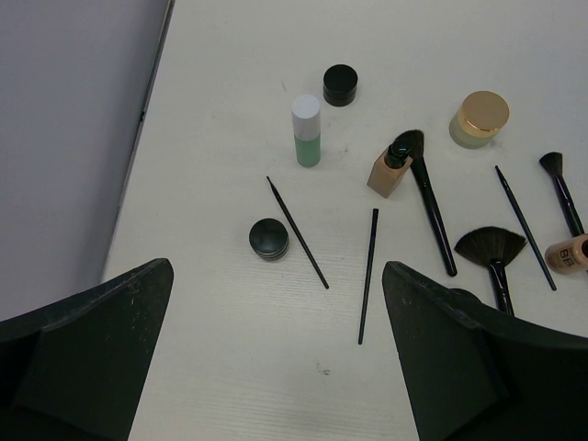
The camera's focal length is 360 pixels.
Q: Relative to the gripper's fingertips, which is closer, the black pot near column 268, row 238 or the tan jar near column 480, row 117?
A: the black pot
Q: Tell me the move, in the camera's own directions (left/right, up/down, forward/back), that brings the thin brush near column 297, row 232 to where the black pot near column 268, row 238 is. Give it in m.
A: 0.033m left / 0.006m down / 0.029m back
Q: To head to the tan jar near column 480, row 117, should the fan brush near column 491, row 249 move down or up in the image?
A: up
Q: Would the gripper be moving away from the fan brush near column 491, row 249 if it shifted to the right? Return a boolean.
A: false
